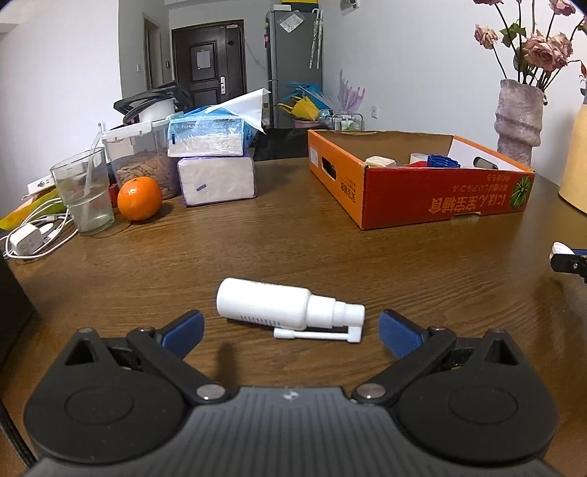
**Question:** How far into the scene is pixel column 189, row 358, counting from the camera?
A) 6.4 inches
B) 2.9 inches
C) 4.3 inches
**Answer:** A

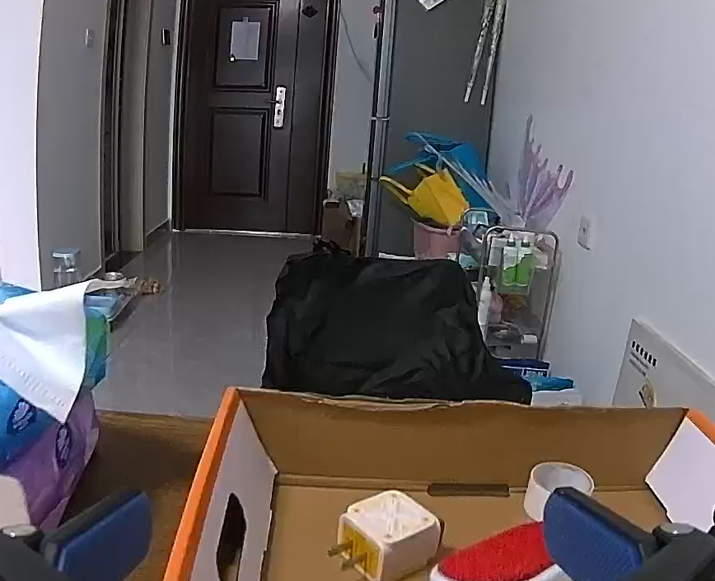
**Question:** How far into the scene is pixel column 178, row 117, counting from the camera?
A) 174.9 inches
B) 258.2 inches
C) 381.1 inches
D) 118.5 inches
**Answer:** A

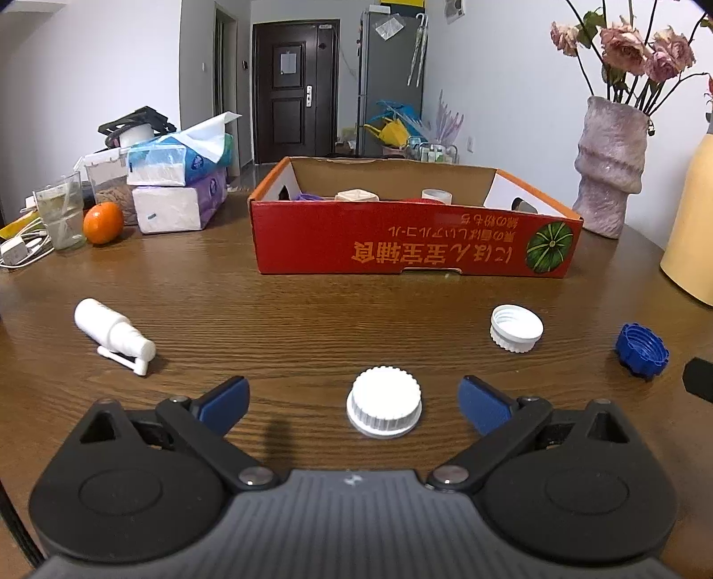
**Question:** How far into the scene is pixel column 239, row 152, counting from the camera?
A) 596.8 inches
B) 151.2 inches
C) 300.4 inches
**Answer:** B

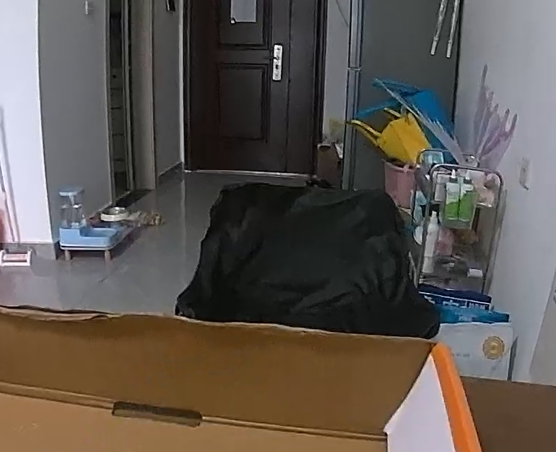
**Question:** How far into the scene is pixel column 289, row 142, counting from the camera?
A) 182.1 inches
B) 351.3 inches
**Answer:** A

